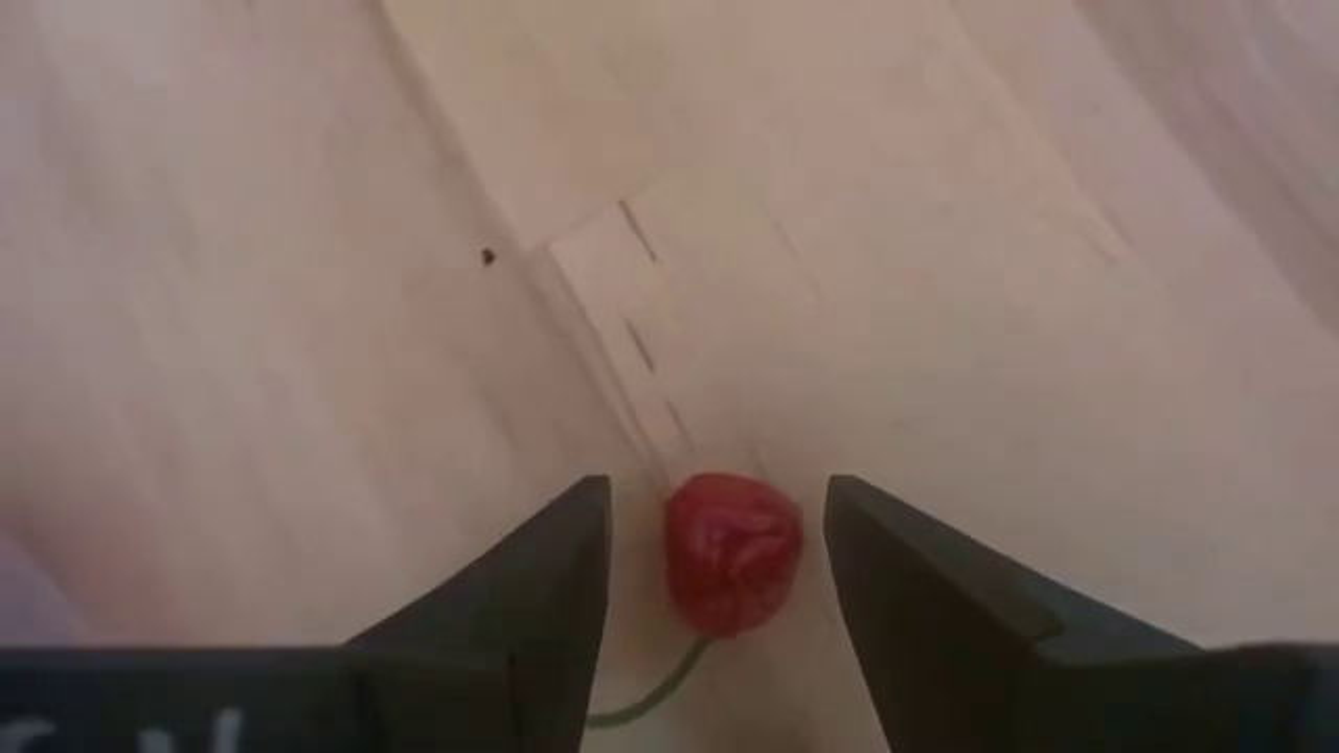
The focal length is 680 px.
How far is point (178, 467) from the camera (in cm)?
12.9
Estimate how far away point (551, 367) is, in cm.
12.5
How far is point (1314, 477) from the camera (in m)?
0.111
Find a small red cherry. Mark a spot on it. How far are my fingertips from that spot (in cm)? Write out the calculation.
Where the fingertips would meet: at (728, 495), depth ≈ 10.9 cm
Small red cherry: at (733, 549), depth ≈ 10.3 cm
Ahead = object depth − fingertip depth = 10.3 − 10.9 = -0.6 cm
Right of the fingertips ≈ 0.0 cm
Down from the fingertips ≈ 0.7 cm
Distance = √(ahead² + right² + down²) = √((-0.6)² + 0.0² + 0.7²) = 0.9 cm
